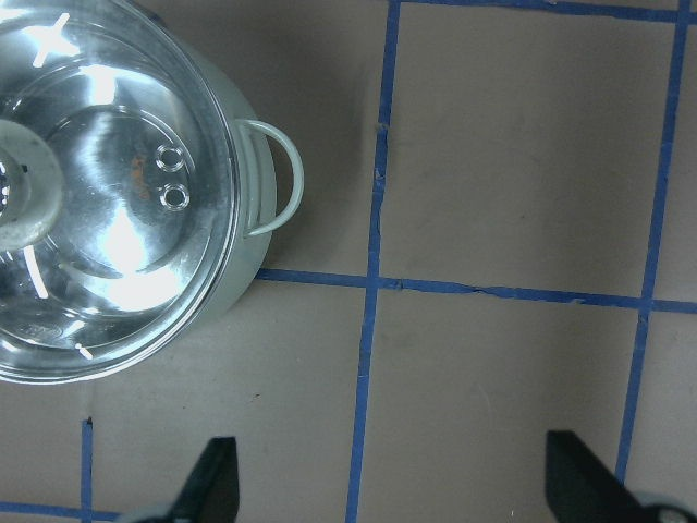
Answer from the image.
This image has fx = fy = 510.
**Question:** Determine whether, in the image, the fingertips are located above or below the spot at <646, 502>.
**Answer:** above

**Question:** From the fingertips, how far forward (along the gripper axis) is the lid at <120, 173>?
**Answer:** about 20.9 centimeters

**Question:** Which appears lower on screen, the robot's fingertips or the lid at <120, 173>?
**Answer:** the robot's fingertips

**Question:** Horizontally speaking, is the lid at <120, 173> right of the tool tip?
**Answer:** no

